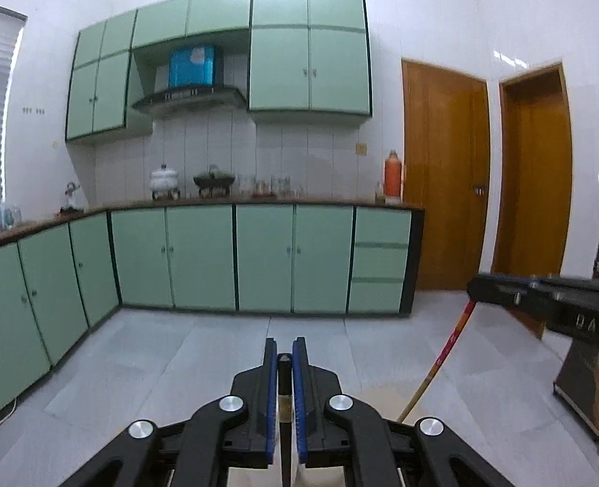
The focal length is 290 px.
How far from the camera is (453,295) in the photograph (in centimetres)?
232.6

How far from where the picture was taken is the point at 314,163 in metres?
2.17

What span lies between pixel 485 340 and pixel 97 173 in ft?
11.10

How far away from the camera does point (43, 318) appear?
3.318 feet

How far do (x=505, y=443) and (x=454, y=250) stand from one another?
180.1cm

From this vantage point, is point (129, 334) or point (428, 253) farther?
point (428, 253)

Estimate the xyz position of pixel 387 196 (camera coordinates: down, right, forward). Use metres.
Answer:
(-0.318, 0.588, 1.878)

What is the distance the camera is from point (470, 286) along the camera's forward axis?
0.17m

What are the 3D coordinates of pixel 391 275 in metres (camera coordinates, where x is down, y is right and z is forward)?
(0.199, 0.600, 1.819)

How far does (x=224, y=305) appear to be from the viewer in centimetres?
187.8

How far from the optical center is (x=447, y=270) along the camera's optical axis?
2.36 m

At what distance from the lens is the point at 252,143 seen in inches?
84.07

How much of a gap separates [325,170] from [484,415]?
1912 mm

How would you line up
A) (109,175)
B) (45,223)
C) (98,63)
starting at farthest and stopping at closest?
1. (109,175)
2. (98,63)
3. (45,223)

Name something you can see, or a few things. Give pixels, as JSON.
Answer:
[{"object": "dark chopstick", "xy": [284, 446]}]

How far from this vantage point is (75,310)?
130.5 cm

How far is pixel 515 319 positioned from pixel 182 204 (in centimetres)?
263.2

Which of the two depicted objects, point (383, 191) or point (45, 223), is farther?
point (383, 191)
